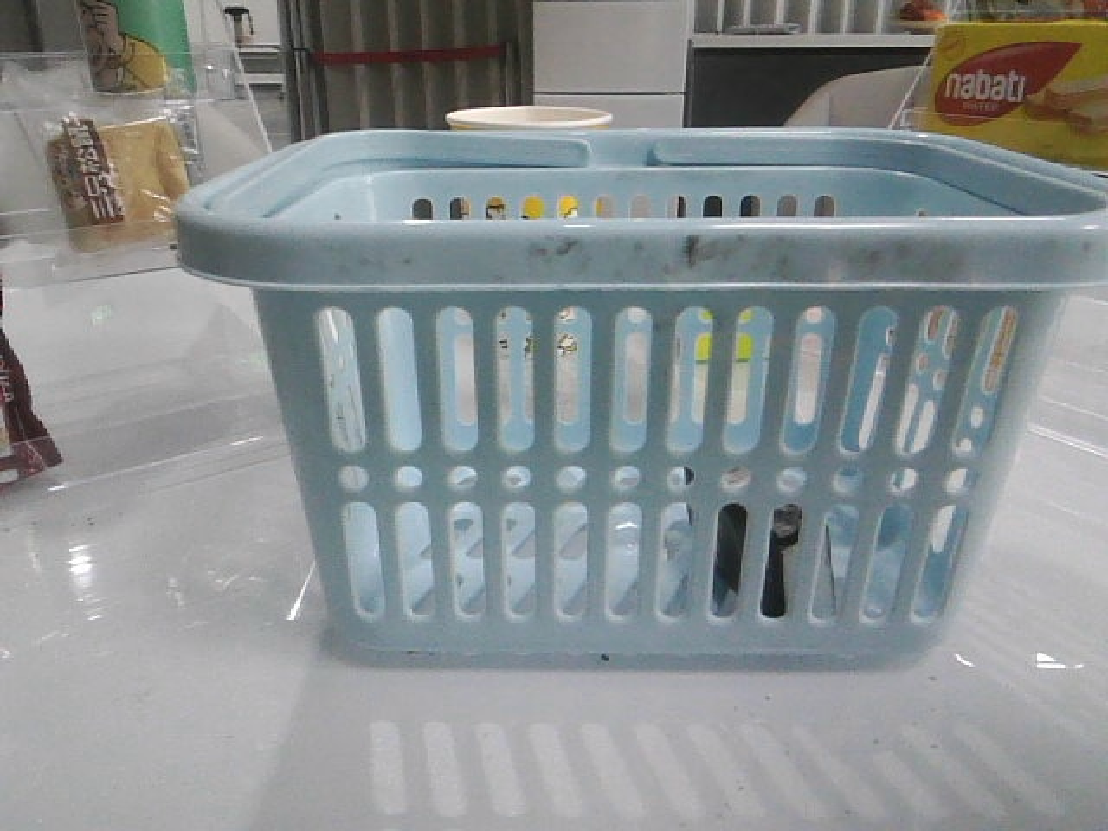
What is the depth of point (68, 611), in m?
0.373
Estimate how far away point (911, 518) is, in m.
0.303
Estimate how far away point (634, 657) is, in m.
0.348
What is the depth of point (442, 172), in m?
0.447
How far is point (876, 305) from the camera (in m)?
0.266
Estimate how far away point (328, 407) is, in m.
0.287
